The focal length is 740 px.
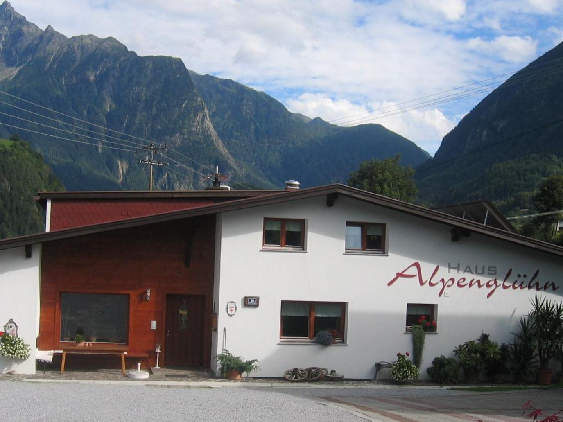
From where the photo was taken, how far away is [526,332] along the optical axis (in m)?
19.8

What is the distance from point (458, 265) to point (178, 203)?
341 inches

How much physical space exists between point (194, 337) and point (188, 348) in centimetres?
33

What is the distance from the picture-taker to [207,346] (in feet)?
64.5

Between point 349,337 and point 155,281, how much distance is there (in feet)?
17.3

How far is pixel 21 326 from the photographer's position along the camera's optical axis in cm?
1748

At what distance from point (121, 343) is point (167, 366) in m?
1.38

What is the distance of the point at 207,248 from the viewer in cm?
1971

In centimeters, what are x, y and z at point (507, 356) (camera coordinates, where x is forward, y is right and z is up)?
(1990, 605, -391)

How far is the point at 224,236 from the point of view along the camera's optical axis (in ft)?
61.7

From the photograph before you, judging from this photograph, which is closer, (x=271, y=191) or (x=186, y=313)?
(x=186, y=313)

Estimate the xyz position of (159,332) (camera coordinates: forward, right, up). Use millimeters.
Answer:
(19233, -3202, -3194)

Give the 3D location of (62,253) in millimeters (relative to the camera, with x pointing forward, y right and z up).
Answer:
(18799, -5637, -1099)

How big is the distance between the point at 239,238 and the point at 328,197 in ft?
8.41

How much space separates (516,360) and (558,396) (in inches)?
124

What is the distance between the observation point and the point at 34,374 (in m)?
17.4

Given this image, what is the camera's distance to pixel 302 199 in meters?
19.3

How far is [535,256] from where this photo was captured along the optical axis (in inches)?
802

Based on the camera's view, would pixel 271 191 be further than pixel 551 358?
Yes

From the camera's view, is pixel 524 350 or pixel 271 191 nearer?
pixel 524 350

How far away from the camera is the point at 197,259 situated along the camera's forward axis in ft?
64.3
